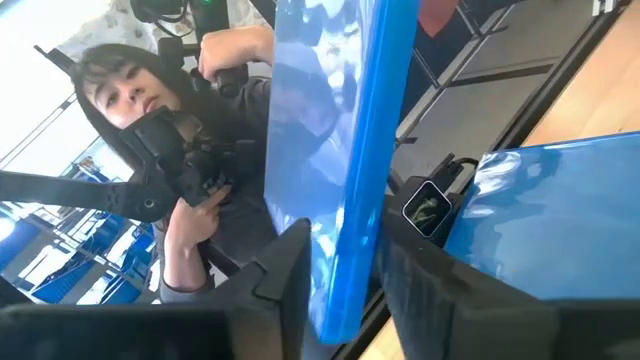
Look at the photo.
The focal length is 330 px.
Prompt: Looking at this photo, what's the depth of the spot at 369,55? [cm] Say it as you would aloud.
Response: eight centimetres

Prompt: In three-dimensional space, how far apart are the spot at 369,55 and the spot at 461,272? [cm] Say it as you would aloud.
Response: six centimetres

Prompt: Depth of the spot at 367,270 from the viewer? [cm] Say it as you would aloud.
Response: ten centimetres

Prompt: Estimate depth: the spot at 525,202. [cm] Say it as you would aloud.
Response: twenty-six centimetres

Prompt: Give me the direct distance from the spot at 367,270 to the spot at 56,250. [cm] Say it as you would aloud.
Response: two hundred eighty-eight centimetres

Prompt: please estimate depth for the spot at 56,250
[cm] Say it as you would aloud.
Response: two hundred twenty-four centimetres

